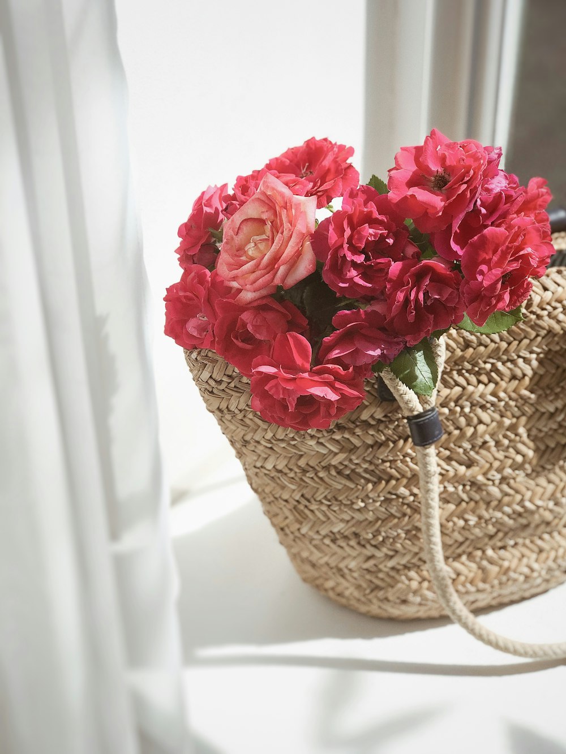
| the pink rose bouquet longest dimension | 11.4 inches |
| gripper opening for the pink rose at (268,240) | 3.5 inches |
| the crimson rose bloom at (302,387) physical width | 3.1 inches |
